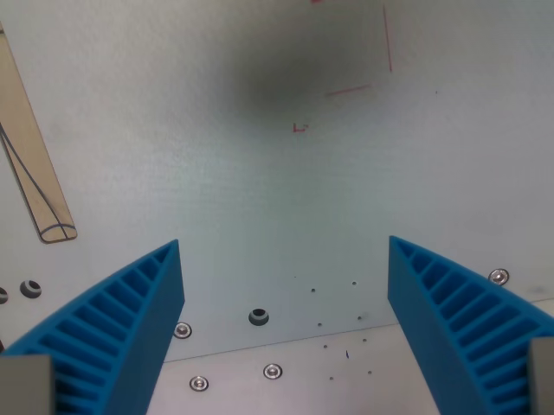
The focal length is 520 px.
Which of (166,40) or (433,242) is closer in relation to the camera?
(166,40)

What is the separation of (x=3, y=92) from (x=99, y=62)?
3.00 inches

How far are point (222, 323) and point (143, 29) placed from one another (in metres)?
0.254

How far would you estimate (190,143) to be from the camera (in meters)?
0.409

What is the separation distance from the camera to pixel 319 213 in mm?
435

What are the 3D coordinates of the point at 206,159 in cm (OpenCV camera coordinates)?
(-5.7, -4.7, 41.4)

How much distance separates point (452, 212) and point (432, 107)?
0.091 meters

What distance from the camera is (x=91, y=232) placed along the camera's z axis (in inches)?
17.20

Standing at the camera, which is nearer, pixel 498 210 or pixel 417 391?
pixel 498 210

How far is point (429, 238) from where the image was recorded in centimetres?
44.7

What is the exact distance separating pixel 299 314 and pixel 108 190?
196mm

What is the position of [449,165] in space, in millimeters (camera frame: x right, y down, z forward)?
(137, -43, 421)

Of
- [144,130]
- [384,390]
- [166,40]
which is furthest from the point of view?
[384,390]

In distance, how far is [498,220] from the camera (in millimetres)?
441

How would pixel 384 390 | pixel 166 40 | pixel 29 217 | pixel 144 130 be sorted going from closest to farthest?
pixel 166 40 → pixel 144 130 → pixel 29 217 → pixel 384 390

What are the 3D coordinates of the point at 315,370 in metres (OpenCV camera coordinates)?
(0.035, 0.142, 0.495)

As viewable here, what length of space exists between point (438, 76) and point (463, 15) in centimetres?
4.4

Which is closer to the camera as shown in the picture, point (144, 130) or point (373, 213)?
point (144, 130)

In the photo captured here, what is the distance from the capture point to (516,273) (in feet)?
1.516

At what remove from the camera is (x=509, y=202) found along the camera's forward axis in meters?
0.435

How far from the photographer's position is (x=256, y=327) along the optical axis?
1.566 feet

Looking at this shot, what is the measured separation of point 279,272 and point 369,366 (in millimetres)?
130

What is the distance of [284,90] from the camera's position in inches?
15.51
